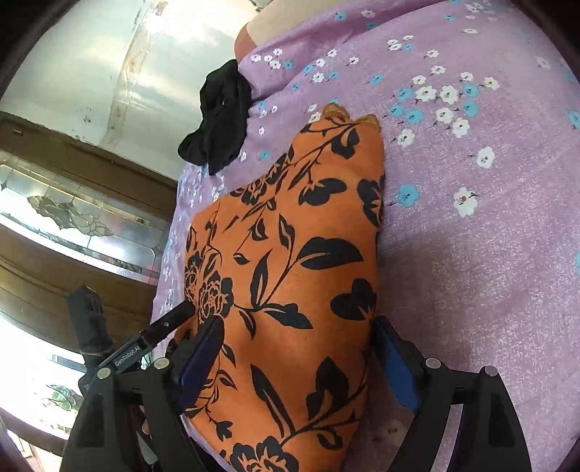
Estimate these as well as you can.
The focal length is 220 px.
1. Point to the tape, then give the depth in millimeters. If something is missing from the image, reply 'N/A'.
N/A
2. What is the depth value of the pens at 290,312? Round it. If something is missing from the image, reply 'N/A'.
N/A
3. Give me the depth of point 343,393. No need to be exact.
Approximately 95 millimeters
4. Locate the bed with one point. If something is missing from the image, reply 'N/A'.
459,254
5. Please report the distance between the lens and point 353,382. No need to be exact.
Approximately 98 millimeters
